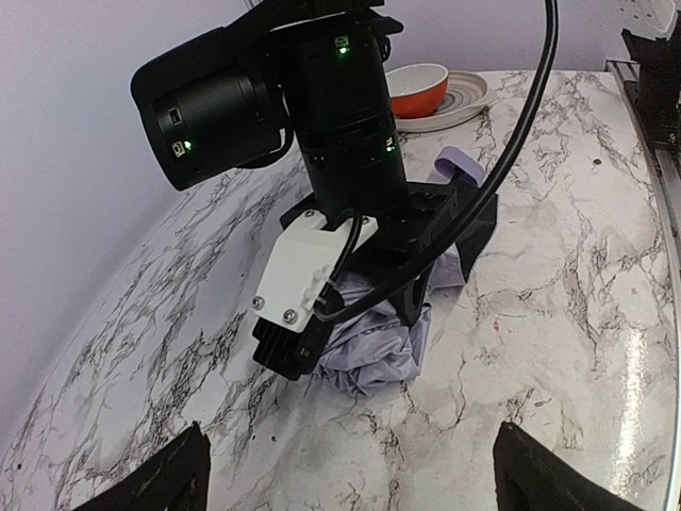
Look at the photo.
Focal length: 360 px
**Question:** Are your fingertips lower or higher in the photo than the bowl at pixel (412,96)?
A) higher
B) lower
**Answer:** B

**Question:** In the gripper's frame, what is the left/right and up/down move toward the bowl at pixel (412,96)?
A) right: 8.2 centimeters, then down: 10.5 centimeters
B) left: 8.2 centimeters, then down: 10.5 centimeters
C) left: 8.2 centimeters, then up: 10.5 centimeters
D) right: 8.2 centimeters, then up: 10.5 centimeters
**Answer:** D

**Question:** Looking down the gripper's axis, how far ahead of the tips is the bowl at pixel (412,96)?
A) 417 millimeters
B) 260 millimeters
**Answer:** A

